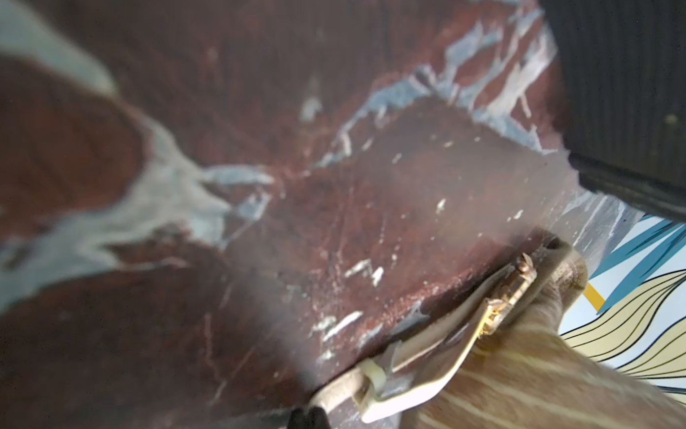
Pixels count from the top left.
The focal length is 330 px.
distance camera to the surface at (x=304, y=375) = 0.084 m
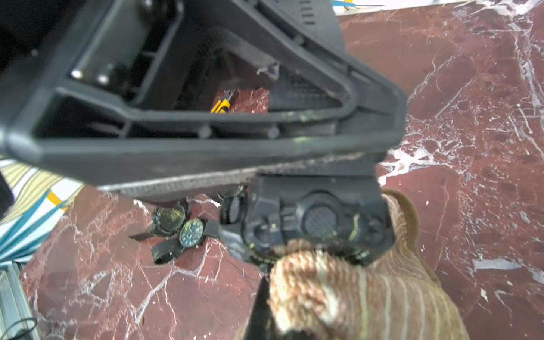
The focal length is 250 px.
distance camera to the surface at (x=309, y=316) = 0.073 m
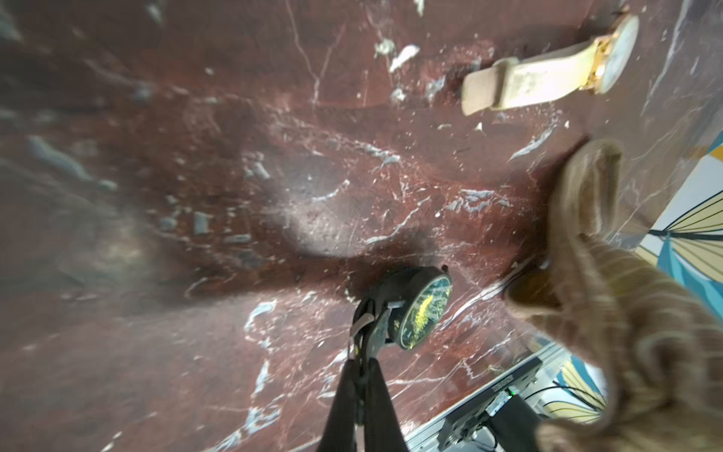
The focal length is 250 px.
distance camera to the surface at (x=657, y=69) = 0.169 m
